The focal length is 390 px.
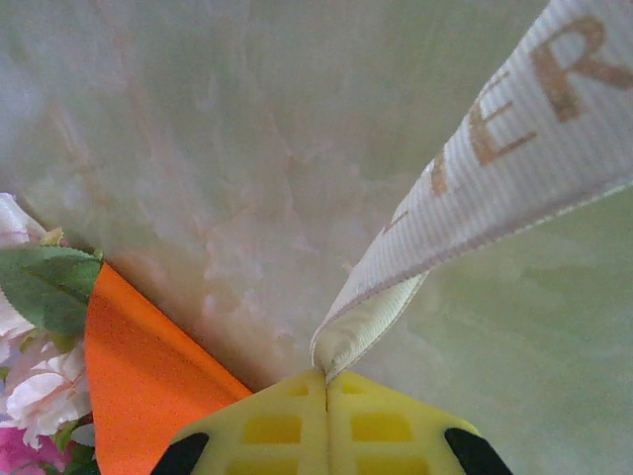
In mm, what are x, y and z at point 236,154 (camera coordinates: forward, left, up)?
(113, 24, 24)

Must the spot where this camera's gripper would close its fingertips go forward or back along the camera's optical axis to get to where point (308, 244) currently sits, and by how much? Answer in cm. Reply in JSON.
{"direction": "forward", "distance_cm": 2.5}

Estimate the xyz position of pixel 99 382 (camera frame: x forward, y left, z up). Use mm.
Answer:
(165, 95, -63)

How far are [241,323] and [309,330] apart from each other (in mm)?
35

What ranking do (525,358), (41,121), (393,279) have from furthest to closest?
(41,121) > (525,358) > (393,279)

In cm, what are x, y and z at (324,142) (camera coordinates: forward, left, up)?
(9.7, -0.1, 2.4)

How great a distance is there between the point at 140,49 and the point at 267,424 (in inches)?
4.14

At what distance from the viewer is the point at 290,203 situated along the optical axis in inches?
4.43

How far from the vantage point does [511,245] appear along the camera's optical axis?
8.7 centimetres

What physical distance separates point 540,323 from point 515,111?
58 millimetres

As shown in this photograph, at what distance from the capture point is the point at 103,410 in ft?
0.55

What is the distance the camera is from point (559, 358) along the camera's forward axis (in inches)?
3.78

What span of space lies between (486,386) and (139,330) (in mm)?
138

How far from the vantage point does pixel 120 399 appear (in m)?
0.17

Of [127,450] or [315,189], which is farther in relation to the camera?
[127,450]

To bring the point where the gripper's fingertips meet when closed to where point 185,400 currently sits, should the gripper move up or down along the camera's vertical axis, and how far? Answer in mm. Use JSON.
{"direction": "down", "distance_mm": 32}

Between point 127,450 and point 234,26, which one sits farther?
point 127,450

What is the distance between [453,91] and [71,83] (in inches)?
5.05

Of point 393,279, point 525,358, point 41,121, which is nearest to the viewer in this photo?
point 393,279

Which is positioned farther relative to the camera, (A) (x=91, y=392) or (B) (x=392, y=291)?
(A) (x=91, y=392)

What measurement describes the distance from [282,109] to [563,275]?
7.7 cm

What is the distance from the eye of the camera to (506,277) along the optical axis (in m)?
0.09

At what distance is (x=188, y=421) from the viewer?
16.3 centimetres

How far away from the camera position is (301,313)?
0.14m

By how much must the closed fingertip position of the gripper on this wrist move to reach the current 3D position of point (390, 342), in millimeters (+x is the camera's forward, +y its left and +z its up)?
(29, -21, 3)

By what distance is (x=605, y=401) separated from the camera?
0.315ft

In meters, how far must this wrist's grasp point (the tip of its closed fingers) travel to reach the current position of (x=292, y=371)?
0.07
